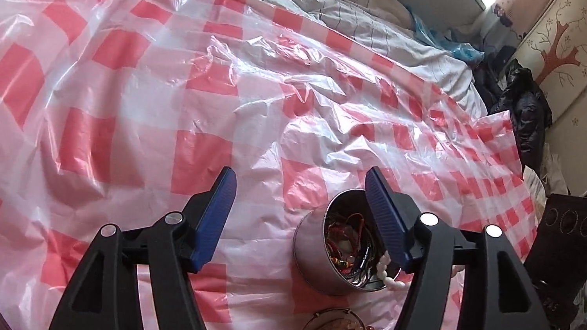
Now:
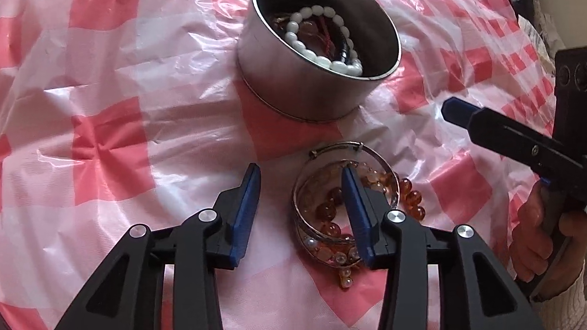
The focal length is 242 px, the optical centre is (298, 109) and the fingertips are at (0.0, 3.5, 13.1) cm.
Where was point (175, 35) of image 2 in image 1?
[255, 223]
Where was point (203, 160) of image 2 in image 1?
[261, 311]
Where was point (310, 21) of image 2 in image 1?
[348, 226]
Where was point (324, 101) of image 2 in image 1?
[342, 289]
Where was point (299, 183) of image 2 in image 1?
out of view
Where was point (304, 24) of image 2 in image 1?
[344, 229]
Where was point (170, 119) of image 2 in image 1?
[245, 284]
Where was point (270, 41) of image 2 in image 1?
[319, 249]
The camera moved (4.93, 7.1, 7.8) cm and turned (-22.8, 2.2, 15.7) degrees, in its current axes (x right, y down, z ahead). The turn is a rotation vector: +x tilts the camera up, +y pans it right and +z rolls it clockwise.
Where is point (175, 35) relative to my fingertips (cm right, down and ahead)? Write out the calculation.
Match in image 1: (255, 223)
Lens distortion: too large to triangulate
Depth ~ 13.1 cm
Right of the camera ~ -7.6 cm
Down from the camera ~ -4.6 cm
Offset = (right, down, depth) - fingertips = (-7.6, -4.6, 13.1) - (0.0, 3.5, 13.1) = (-7.6, -8.1, 0.0) cm
Is that point where the fingertips would close? no
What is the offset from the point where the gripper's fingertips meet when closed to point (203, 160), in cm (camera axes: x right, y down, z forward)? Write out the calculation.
Match in image 1: (261, 311)
Lens distortion: too large to triangulate
Depth ~ 11.4 cm
Right of the camera ~ -4.9 cm
Down from the camera ~ 2.6 cm
Offset = (right, down, depth) - fingertips = (-4.9, 2.6, 11.4) - (0.0, 3.5, 13.1) = (-4.9, -0.9, -1.7) cm
Is that point where the fingertips would close? maybe
